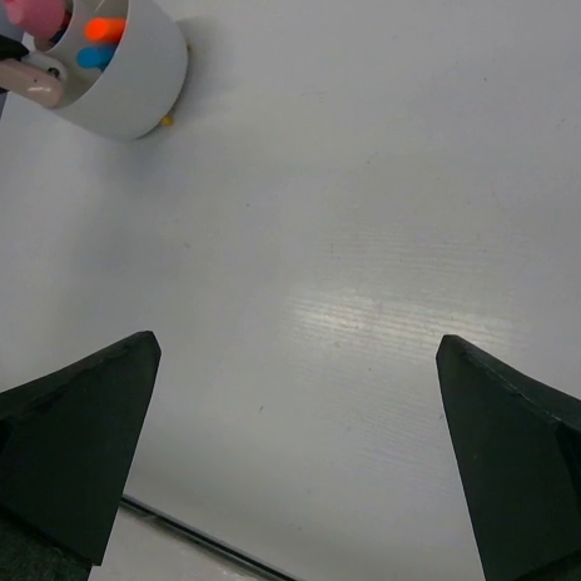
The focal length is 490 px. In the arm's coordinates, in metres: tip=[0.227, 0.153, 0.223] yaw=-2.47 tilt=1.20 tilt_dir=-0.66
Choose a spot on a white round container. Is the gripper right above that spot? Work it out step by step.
White round container: pixel (137, 89)
Where the gripper would land: (471, 382)
Offset right in the picture ~ -0.268 m
Offset up in the picture ~ 0.272 m
Picture right, in the arm's axes = (cos(yaw), sin(yaw)) = (cos(-2.47), sin(-2.47)) = (-0.783, -0.622)
Picture up, in the arm's axes = (-sin(yaw), cos(yaw)) = (0.622, -0.783)
Move = offset right * picture right + offset up * picture up = -0.268 * (-0.783, -0.622) + 0.272 * (0.622, -0.783) = (0.379, -0.046) m
New position = tip + move = (0.227, 0.153) + (0.379, -0.046) = (0.606, 0.107) m
Distance to move = sqrt(0.379**2 + (-0.046)**2) = 0.382 m
Lined up (within 0.02 m)? 0.382 >= 0.02, so no
